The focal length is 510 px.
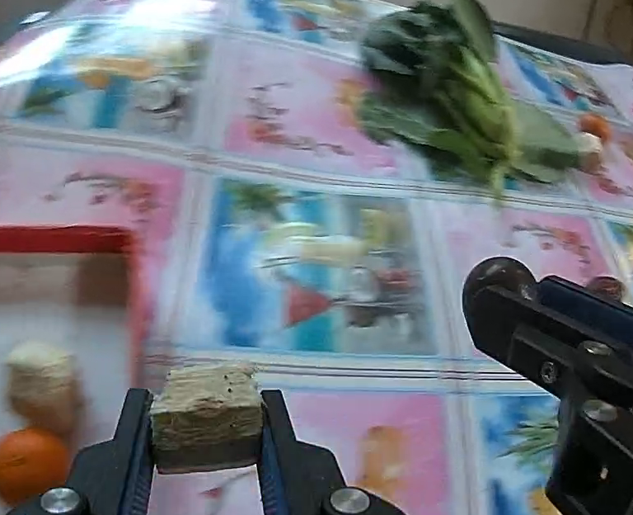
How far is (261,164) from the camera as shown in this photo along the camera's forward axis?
0.32 metres

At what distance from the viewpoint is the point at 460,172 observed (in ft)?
1.15

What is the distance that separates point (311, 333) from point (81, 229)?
12.5 cm

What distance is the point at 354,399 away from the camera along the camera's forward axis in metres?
0.23

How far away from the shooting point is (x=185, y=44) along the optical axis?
35.6 centimetres

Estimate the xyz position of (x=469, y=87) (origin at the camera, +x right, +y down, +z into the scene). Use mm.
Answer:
(121, -128, 363)

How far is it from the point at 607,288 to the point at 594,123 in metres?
0.20

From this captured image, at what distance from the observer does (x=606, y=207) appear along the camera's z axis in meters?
0.35

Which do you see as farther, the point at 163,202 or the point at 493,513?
the point at 163,202

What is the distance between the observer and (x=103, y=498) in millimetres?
72

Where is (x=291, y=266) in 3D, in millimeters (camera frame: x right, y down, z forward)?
(-14, 5, 276)

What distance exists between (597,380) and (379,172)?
0.25 metres

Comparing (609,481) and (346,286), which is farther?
(346,286)

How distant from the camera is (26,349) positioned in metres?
0.18

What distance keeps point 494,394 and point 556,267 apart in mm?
108

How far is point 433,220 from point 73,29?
0.30m

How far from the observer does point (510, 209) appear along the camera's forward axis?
1.085 ft

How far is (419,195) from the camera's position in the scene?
329 millimetres

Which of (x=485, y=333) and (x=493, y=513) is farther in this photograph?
(x=493, y=513)

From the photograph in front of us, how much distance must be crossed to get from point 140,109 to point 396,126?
0.604 ft

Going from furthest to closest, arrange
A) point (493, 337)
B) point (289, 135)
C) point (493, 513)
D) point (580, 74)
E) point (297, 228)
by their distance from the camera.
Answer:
point (580, 74)
point (289, 135)
point (297, 228)
point (493, 513)
point (493, 337)

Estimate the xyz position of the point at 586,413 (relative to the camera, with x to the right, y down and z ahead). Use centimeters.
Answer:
(5.5, 2.9, 8.7)

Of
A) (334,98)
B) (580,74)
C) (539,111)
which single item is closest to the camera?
(334,98)
